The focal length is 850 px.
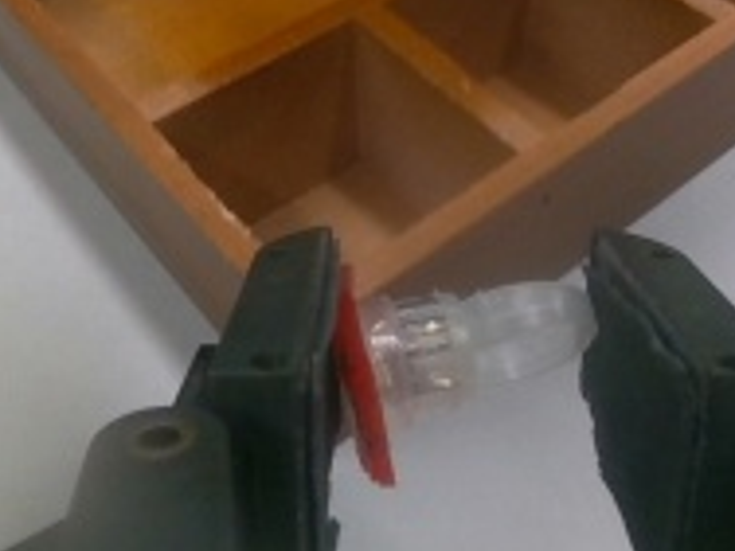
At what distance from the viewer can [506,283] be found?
0.189m

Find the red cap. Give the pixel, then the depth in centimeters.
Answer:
(365, 388), 8.4 centimeters

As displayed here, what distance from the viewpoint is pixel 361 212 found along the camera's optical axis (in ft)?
0.730

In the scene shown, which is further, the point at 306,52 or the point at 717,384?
the point at 306,52

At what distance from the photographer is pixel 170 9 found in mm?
277

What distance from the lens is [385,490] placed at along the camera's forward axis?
0.594 ft

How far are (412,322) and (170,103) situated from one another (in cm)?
11.1

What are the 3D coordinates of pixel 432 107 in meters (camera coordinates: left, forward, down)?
(-0.014, 0.187, -0.037)

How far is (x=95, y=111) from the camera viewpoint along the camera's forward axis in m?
0.182

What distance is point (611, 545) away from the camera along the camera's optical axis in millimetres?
172

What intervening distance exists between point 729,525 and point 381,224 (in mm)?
154

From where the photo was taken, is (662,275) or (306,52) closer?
(662,275)

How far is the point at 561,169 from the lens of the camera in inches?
6.60

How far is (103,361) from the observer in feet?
0.662

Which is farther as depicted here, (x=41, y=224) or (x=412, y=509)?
(x=41, y=224)

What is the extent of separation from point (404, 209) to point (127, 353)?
7.8 cm

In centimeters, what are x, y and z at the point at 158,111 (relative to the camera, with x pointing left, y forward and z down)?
(4.4, 17.8, -3.5)
